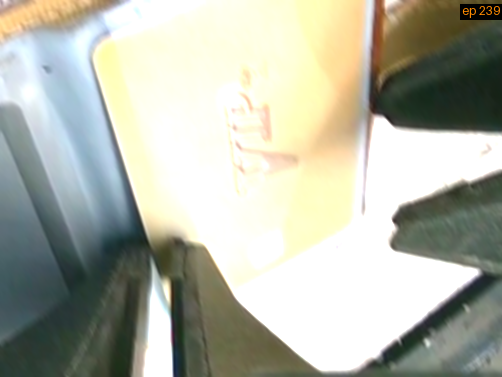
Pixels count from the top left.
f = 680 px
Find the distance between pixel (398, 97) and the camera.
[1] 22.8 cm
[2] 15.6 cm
2

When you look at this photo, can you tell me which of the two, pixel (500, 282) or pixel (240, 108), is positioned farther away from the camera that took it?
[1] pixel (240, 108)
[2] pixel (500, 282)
2

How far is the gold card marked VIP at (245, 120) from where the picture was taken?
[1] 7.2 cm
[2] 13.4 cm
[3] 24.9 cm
2

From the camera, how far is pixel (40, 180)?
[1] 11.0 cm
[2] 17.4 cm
1

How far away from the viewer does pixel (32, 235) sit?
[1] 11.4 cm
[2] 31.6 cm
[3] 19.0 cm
1

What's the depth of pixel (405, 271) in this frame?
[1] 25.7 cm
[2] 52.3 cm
1

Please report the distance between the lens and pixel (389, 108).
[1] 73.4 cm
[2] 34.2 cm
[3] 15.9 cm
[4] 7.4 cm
3

